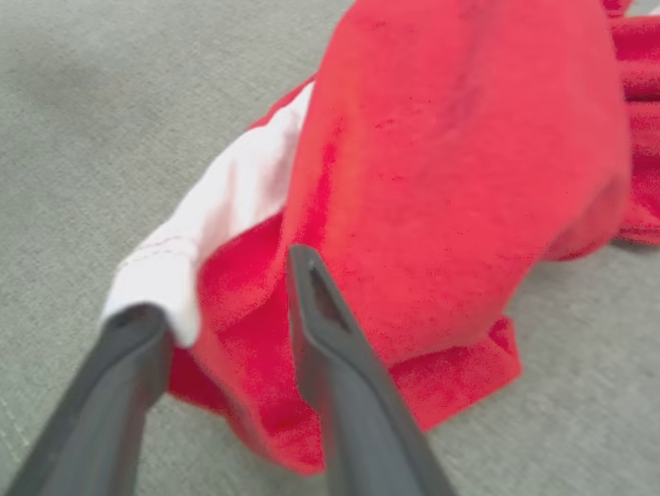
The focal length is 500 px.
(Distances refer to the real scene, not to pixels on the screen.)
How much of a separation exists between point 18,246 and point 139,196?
4.8cm

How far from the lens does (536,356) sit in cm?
15.2

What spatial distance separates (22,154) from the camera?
0.20 meters

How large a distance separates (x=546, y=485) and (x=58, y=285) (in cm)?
15.1

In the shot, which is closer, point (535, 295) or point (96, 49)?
point (535, 295)

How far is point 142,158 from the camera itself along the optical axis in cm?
19.5

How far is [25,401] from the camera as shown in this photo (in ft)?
0.44

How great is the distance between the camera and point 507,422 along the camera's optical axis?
140 millimetres

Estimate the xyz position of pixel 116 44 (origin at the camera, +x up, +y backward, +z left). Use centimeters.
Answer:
(10.9, -24.7, 11.2)

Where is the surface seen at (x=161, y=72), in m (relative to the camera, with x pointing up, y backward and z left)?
(0.086, -0.231, 0.081)

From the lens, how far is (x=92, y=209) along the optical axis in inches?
7.00

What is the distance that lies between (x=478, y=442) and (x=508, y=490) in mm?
12

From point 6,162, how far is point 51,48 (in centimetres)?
9.1

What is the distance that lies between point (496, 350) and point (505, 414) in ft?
0.06

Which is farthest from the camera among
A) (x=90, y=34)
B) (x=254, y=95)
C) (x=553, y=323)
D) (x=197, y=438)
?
(x=90, y=34)

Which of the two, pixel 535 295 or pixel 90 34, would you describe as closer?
pixel 535 295

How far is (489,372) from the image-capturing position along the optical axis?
14.7 cm

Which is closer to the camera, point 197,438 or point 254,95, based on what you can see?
point 197,438

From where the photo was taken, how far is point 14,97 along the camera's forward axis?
0.22 meters

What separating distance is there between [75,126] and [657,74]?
23.0 cm

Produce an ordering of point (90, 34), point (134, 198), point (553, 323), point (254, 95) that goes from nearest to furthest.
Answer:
point (553, 323), point (134, 198), point (254, 95), point (90, 34)

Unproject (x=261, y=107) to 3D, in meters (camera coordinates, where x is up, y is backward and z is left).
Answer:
(0.062, -0.215, 0.030)

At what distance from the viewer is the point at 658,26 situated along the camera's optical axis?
0.647 feet
